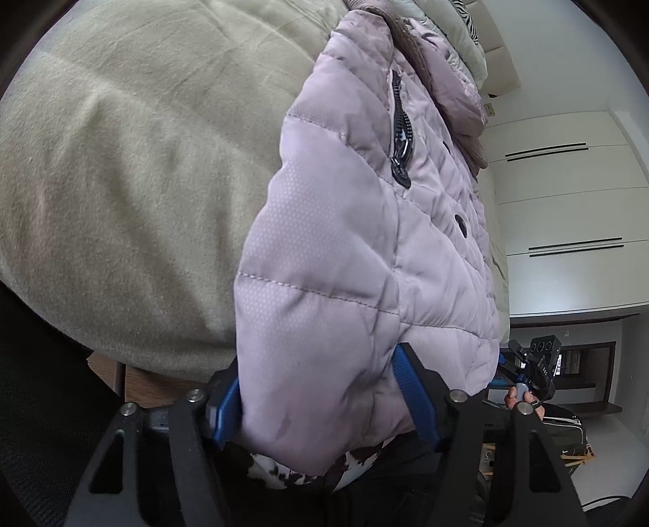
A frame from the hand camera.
what depth is the point at x=424, y=279 at
In cm, please. Use a full sentence.
The camera is separated from the point at x=424, y=279 by 13.3 cm.
what depth is the pale lilac quilted jacket at x=345, y=243 at
In cm, please. Use a full sentence.
The camera is separated from the pale lilac quilted jacket at x=345, y=243 by 9.2 cm.
what depth is the point at x=495, y=380 at
In cm, please. Use a full sentence.
The camera is separated from the point at x=495, y=380 by 40.1 cm.
what depth is the point at x=493, y=382 at
In cm, please. Use a full sentence.
The camera is separated from the point at x=493, y=382 by 40.2 cm.
what depth is the point at x=151, y=330 at
In cm, please. Use a full sentence.
The camera is separated from the point at x=151, y=330 by 6.9 cm.
